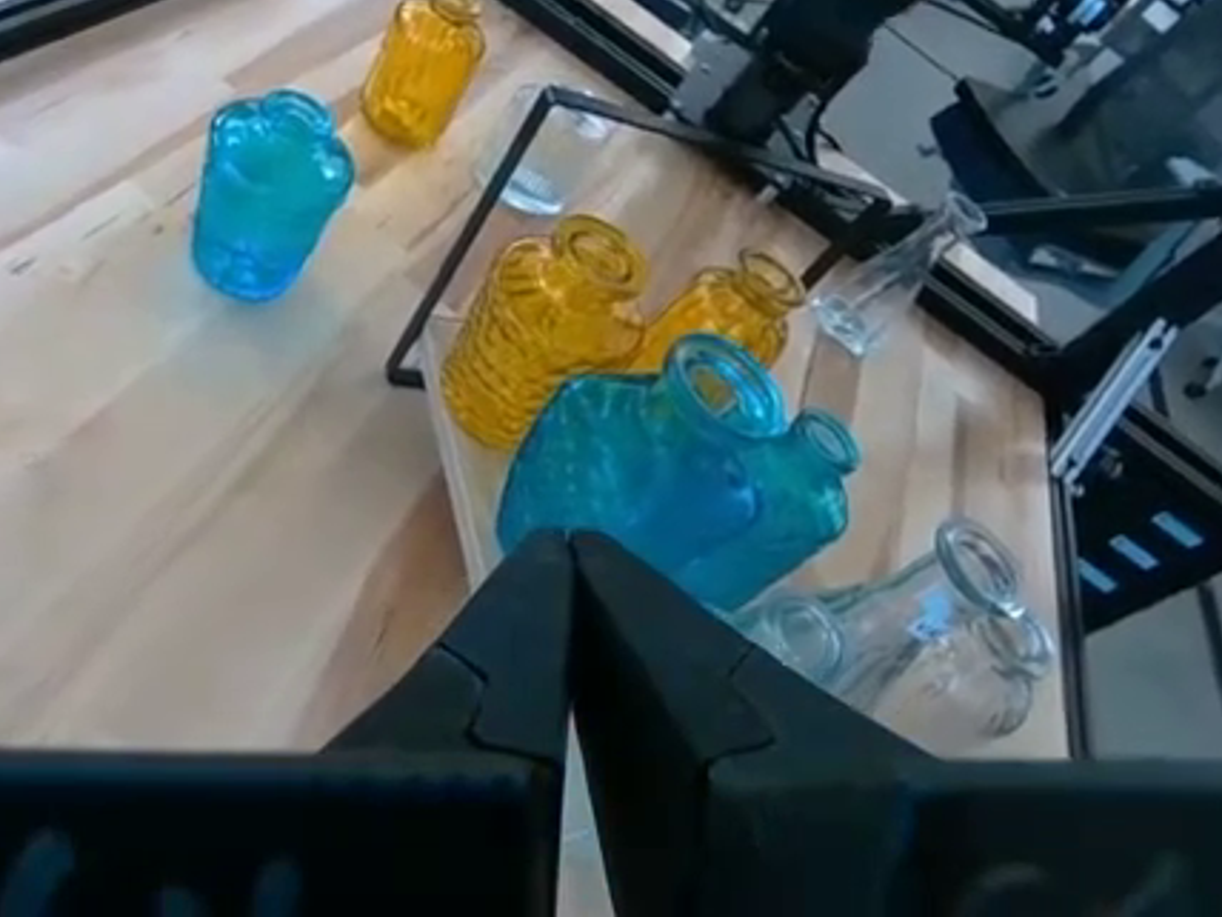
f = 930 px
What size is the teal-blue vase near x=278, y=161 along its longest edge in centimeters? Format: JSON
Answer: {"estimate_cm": 10.4}
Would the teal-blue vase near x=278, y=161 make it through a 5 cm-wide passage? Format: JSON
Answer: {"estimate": false}
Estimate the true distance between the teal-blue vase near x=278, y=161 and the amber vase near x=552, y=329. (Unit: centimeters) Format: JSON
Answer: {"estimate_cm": 15.1}
